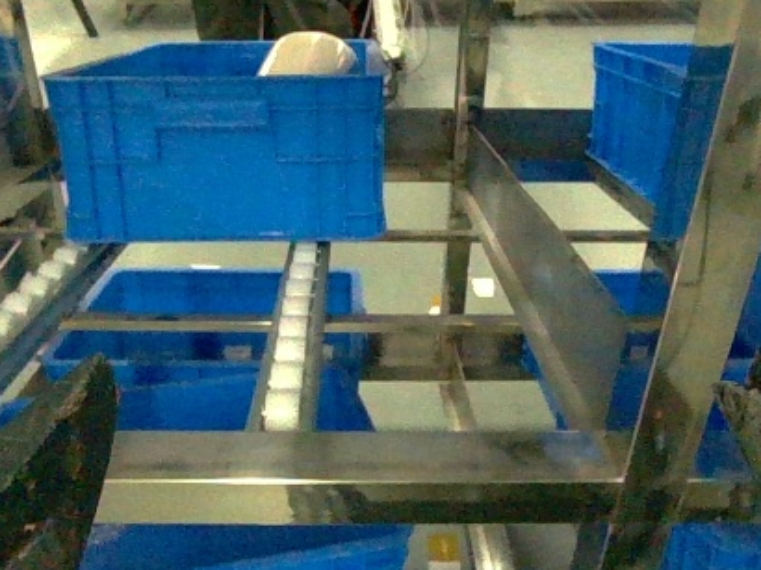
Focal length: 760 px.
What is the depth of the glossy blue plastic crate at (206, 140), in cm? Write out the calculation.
Actual span ≈ 30.2 cm
Edges: (61, 143), (384, 138)
Span in pixels = √((384 - 61)² + (143 - 138)²) = 323 px
Depth = focal length × actual span / span in pixels = 760 × 30.2 / 323 = 71.1 cm
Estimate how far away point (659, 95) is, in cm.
86.6
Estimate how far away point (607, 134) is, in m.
1.03
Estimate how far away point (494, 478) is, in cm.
42.8
